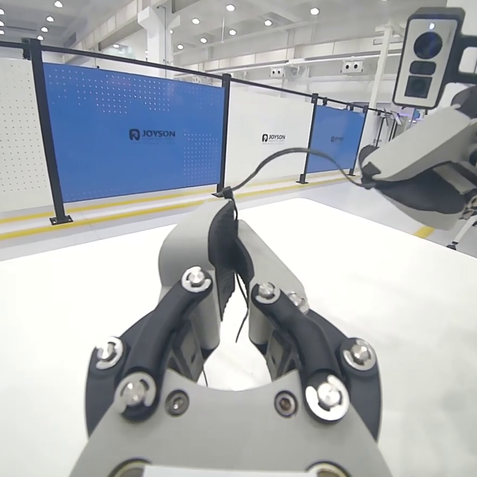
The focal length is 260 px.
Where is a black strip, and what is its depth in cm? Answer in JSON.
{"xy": [35, 48], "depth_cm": 145.4}
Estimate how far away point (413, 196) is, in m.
0.12
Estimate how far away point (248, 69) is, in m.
5.39
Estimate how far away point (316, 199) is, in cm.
305.0
